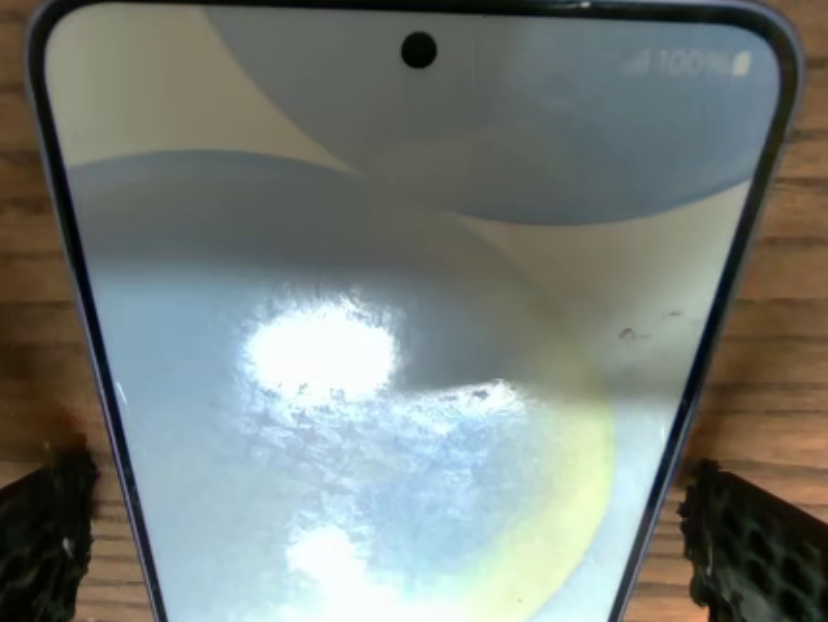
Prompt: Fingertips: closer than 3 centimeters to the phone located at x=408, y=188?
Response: no

